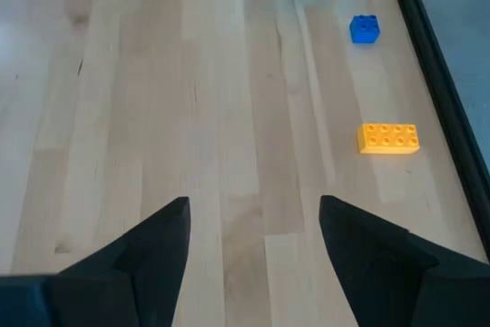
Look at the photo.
(1) From the camera's own point of view, is the blue block at [363, 28] toward its right or left?
Solution: right
(2) To tow the yellow block at [388, 139] closer to the centre of the photo, which side of it should the rope be tied to, left or right?
Solution: left
